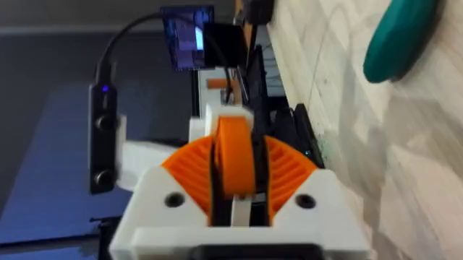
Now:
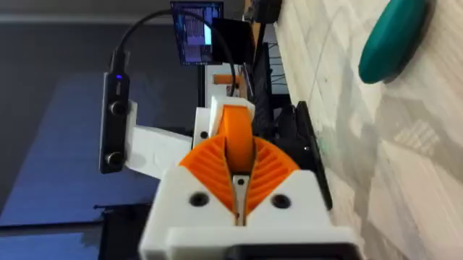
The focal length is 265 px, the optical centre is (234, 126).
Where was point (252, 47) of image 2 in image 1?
[245, 50]
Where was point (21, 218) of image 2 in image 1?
[15, 235]
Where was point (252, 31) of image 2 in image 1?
[243, 34]
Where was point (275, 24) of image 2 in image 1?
[268, 24]
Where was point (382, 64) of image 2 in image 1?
[390, 62]
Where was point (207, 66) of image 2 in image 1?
[200, 72]
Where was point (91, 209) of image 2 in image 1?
[86, 222]
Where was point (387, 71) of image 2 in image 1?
[395, 70]
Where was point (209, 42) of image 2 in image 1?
[201, 47]
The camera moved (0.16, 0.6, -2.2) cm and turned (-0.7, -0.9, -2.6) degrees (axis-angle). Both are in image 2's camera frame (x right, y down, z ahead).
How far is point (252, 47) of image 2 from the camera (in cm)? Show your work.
In image 1: (245, 50)
Lens distortion: small
With the camera's turn undone = (245, 50) rotated by (0.7, 0.9, 2.6) degrees = (253, 47)
Disparity in x = 253 - 252 = 1 px, too small to triangulate
Depth ≈ 139.4 cm
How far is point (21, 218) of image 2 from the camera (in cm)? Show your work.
In image 1: (15, 235)
Lens distortion: small
With the camera's turn undone = (15, 235) rotated by (0.7, 0.9, 2.6) degrees = (18, 220)
Disparity in x = 18 - 21 = -3 px, too small to triangulate
Depth ≈ 188.5 cm
